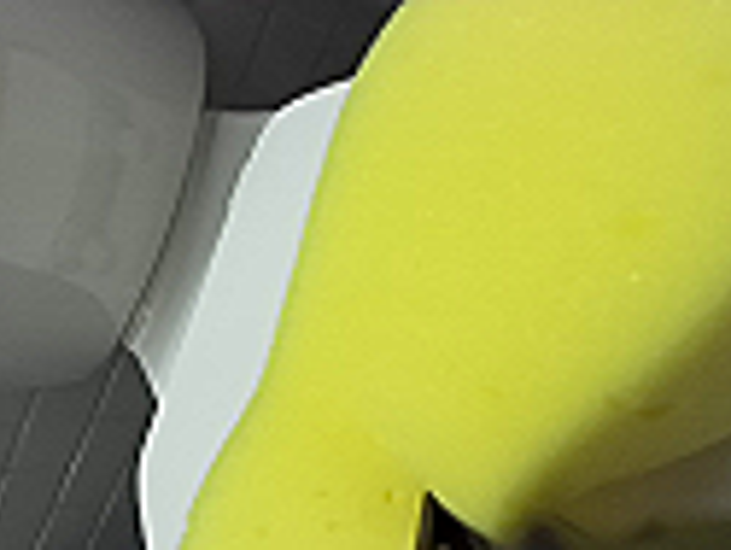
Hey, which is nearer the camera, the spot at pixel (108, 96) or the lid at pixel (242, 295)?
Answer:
lid at pixel (242, 295)
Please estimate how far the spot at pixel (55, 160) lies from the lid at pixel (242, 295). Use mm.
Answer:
172
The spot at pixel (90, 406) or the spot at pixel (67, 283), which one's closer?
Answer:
spot at pixel (67, 283)
